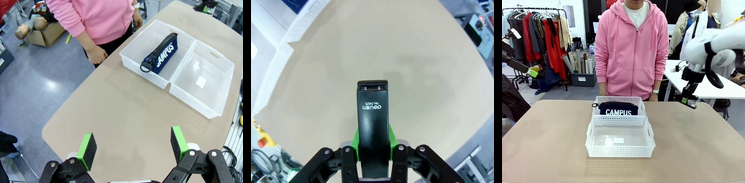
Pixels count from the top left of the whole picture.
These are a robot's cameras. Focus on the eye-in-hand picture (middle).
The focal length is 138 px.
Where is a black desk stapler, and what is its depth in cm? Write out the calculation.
Position in the image: (372, 126)
Edges: (358, 129), (388, 129)
Span in the image = 388 - 358 = 30 px
Actual span ≈ 2.5 cm
Depth = focal length × actual span / span in the image = 138 × 2.5 / 30 = 11.5 cm
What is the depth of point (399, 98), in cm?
29.6
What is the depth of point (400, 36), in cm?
25.6
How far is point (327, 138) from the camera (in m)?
0.336
